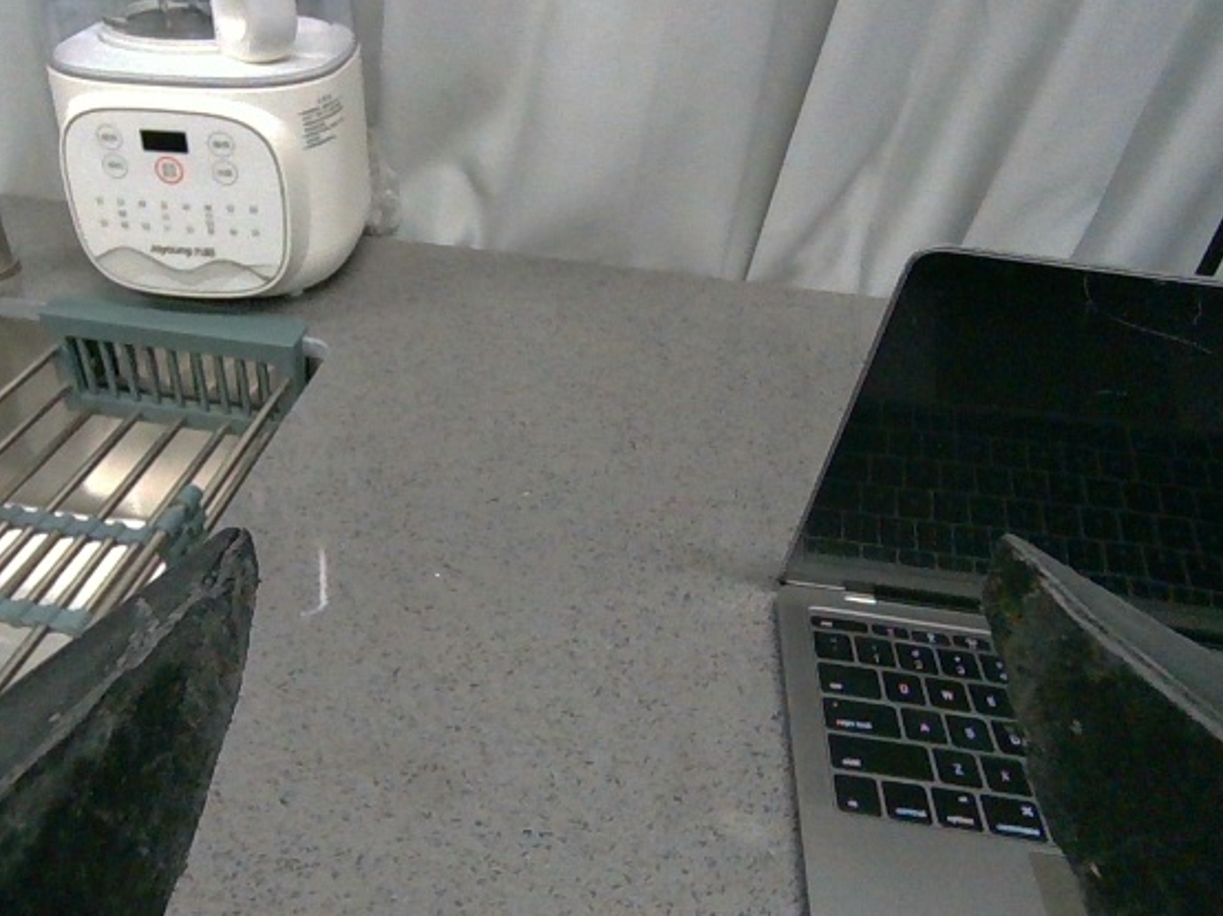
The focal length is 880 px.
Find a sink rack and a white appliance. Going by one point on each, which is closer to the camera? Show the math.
Sink rack: pixel (122, 446), depth ≈ 63.5 cm
White appliance: pixel (215, 166), depth ≈ 57.0 cm
Compare the depths: 57.0 < 63.5
Answer: white appliance
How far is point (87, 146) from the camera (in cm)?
56.8
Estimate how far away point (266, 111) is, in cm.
56.1
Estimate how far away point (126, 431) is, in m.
0.644
